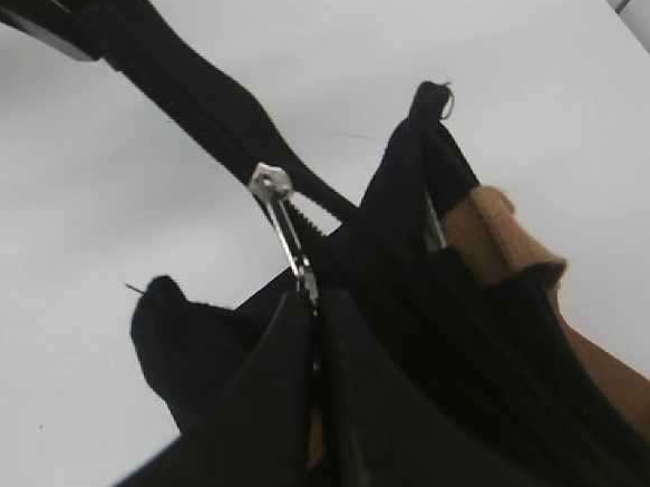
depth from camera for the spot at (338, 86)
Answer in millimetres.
381
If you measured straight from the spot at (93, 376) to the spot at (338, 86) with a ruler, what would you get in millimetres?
241
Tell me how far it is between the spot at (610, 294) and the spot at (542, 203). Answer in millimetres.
69
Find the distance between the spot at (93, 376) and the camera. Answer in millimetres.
312
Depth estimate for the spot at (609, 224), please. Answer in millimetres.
354
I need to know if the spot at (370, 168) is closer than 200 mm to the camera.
no
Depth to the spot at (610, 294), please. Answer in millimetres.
338
